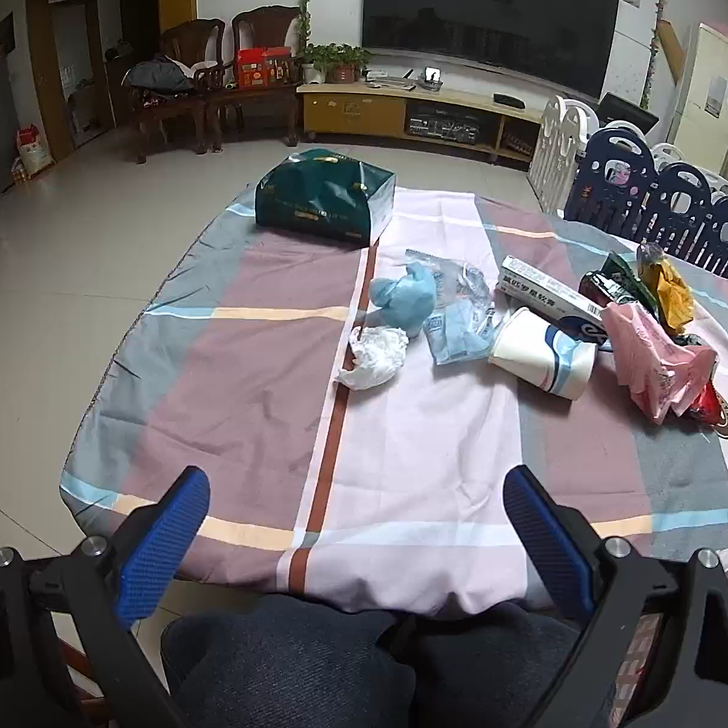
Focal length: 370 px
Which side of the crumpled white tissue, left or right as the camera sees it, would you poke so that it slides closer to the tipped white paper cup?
left

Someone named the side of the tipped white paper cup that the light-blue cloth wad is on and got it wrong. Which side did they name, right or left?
right

